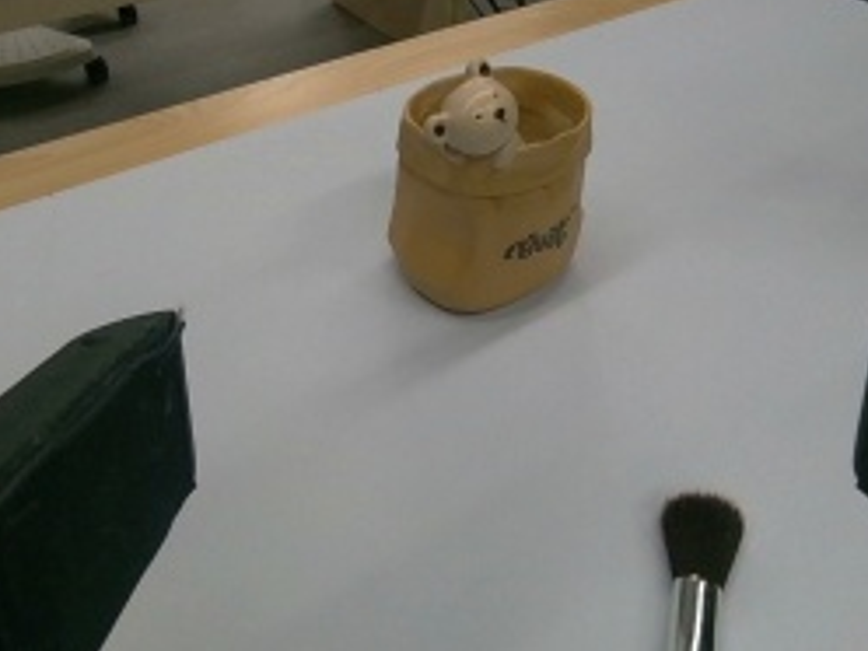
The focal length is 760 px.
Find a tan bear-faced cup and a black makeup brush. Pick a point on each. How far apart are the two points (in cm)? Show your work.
Tan bear-faced cup: at (491, 124), depth ~ 25.9 cm
Black makeup brush: at (698, 519), depth ~ 23.7 cm
Gap in the image plane ~ 14.3 cm
Depth gap = 25.9 - 23.7 = 2.2 cm
Straight-line distance = sqrt(gap in the image plane**2 + depth gap**2) = sqrt(14.3**2 + 2.2**2) = 14.5 cm
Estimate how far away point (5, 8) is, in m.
1.255
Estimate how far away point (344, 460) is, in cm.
27.0
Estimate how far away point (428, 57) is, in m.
0.558
